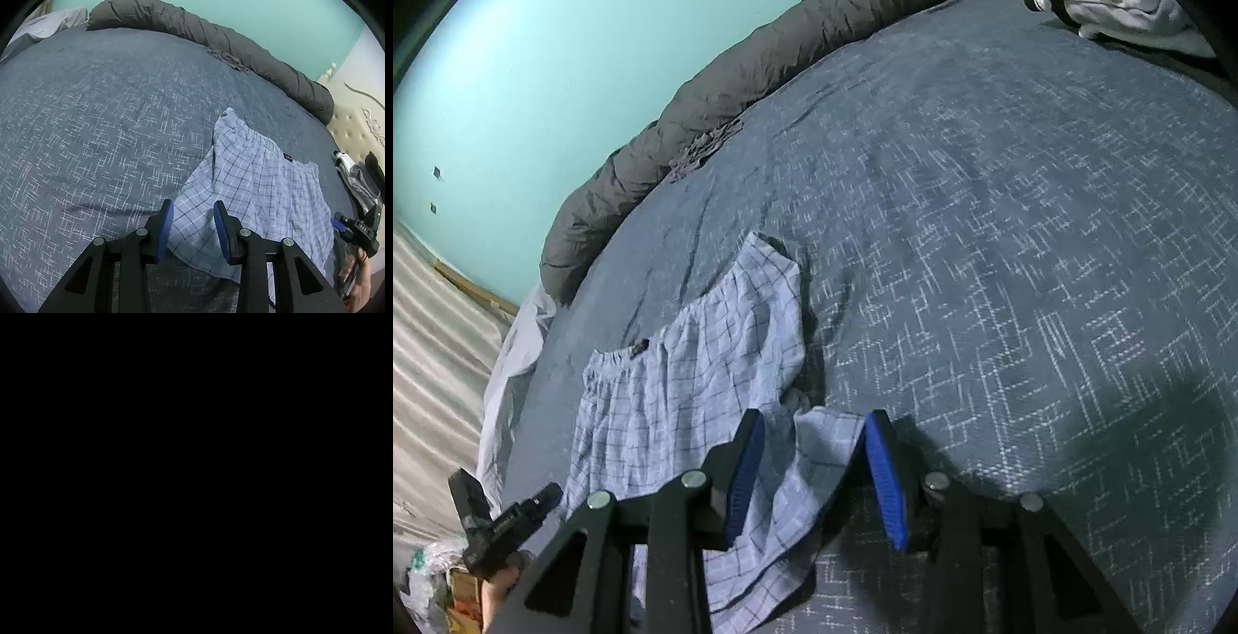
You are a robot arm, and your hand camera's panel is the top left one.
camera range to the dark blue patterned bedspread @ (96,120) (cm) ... 14.8
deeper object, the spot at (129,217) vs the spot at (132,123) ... spot at (132,123)
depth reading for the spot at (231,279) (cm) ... 10.8
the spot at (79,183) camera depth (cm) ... 10.8
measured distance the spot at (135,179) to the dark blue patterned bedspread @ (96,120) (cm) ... 9.4
